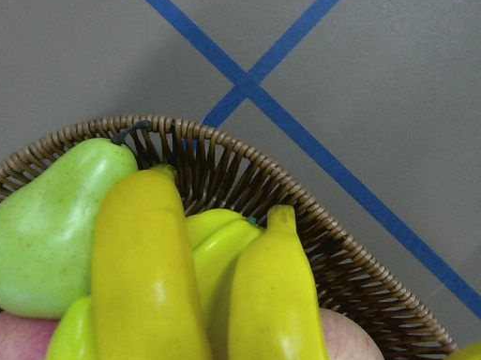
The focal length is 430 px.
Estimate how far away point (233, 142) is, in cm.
21.4
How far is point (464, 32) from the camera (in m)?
0.250
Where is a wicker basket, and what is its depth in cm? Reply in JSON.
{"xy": [224, 172], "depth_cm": 23.1}
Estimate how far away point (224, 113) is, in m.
0.255
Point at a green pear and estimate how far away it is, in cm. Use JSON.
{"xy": [32, 247], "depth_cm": 18.2}
